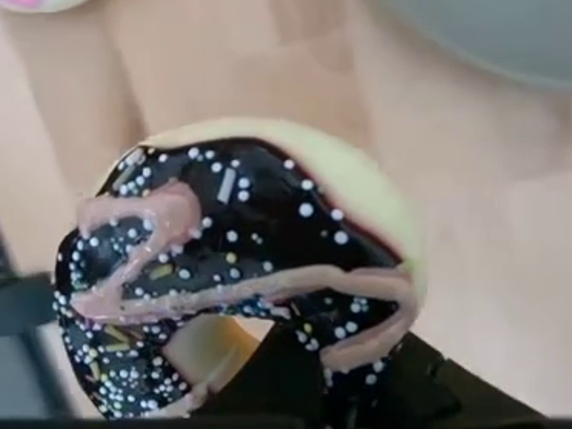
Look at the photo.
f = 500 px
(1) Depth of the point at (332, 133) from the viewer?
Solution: 21 centimeters
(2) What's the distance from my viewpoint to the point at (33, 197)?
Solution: 24 centimeters
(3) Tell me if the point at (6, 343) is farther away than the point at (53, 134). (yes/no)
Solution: yes
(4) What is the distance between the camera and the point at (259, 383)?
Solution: 7 centimeters
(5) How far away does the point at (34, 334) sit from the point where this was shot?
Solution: 26 centimeters
